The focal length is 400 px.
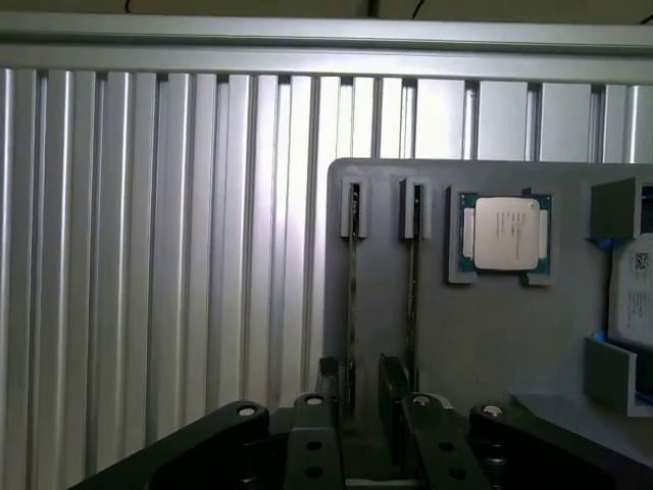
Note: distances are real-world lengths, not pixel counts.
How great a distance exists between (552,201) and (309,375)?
0.597ft

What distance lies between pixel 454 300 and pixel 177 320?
0.18 meters

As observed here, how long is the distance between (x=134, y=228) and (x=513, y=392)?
262 mm

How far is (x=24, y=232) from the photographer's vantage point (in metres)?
0.26

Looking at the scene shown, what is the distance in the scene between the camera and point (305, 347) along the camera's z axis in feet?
0.85

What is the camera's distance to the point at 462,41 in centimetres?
25.1

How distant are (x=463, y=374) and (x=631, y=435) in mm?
111

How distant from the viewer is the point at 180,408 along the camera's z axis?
0.26 metres

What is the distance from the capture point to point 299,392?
0.846ft

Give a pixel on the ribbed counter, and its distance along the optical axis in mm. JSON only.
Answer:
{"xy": [153, 254], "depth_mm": 262}

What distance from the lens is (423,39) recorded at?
0.25 m

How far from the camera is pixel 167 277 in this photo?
10.26 inches

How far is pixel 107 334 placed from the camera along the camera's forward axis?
0.26m

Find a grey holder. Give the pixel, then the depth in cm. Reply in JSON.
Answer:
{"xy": [480, 336], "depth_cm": 24.6}

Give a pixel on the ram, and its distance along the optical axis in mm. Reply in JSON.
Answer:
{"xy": [353, 295], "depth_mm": 248}

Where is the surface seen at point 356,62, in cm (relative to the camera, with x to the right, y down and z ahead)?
(2.0, -11.9, 25.5)

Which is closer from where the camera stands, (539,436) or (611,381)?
(539,436)

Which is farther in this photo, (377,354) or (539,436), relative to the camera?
(377,354)

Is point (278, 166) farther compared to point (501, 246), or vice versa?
point (278, 166)

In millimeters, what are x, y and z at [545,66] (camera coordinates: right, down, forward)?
(139, -116, 252)
